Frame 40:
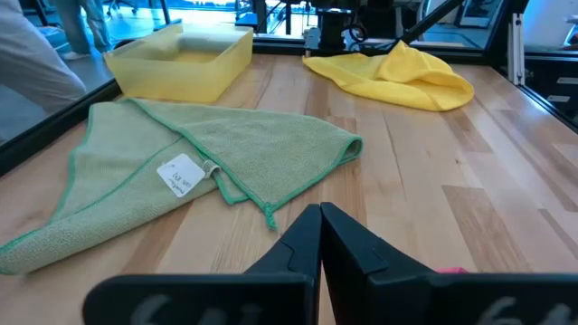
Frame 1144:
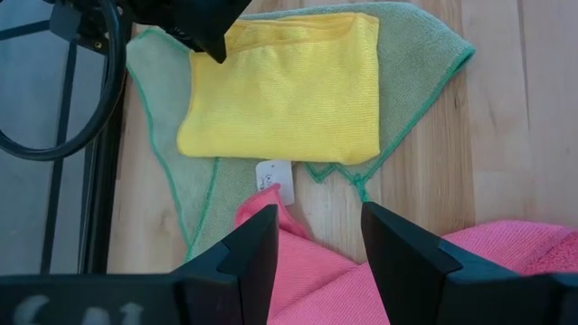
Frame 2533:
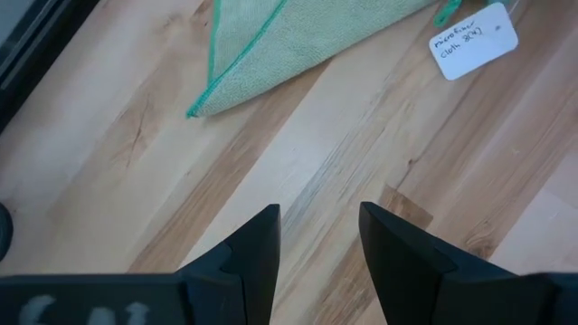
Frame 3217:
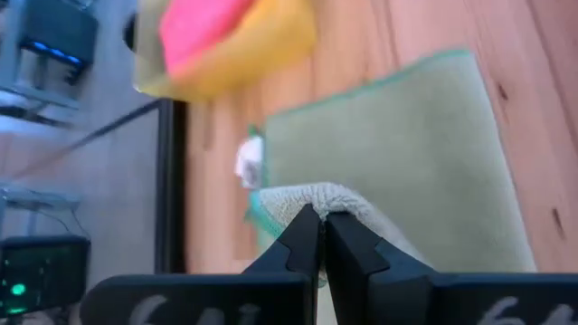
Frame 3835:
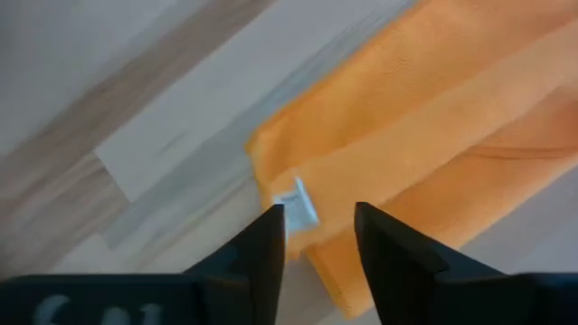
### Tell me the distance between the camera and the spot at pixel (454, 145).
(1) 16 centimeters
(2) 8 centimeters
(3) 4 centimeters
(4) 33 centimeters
(1) 16 centimeters

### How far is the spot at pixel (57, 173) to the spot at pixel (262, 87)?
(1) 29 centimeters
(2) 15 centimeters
(2) 15 centimeters

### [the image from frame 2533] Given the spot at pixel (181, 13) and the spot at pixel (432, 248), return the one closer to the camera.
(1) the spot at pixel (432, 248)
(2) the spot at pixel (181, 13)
(1) the spot at pixel (432, 248)

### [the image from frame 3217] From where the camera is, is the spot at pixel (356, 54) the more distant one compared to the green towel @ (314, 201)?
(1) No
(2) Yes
(2) Yes

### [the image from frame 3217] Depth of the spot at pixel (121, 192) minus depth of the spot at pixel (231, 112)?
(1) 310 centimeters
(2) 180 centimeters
(2) 180 centimeters

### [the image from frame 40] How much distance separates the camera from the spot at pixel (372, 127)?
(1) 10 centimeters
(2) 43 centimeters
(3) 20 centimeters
(2) 43 centimeters

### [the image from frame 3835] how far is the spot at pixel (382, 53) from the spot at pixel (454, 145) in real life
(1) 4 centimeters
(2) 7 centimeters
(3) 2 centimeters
(2) 7 centimeters

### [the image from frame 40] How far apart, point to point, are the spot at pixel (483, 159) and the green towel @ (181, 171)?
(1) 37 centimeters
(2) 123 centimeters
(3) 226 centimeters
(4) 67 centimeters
(1) 37 centimeters

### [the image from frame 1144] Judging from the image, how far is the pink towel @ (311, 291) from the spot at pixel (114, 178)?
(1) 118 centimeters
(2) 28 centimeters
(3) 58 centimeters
(2) 28 centimeters

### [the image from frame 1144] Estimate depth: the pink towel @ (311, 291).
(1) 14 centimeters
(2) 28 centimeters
(2) 28 centimeters

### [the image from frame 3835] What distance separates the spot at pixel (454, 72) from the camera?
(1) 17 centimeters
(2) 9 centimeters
(1) 17 centimeters

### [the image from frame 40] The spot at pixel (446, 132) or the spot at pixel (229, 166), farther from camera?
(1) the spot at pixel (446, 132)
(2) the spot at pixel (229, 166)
(1) the spot at pixel (446, 132)

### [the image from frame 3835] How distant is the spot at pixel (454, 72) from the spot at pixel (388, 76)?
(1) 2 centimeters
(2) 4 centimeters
(2) 4 centimeters

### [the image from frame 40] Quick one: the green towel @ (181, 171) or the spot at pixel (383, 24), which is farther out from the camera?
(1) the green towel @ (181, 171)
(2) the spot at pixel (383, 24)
(2) the spot at pixel (383, 24)

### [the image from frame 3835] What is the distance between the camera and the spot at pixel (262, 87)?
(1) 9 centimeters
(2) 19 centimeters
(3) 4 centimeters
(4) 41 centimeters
(2) 19 centimeters

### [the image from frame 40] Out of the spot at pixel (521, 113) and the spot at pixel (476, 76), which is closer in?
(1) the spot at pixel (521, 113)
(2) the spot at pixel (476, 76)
(1) the spot at pixel (521, 113)

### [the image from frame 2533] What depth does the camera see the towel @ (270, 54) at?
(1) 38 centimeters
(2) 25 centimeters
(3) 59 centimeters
(2) 25 centimeters

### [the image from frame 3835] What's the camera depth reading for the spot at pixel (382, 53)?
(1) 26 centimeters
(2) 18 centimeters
(2) 18 centimeters

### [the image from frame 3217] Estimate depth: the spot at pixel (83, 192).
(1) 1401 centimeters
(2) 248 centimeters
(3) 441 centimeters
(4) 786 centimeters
(2) 248 centimeters

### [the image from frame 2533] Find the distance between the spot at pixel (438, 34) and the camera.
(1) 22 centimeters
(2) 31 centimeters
(1) 22 centimeters

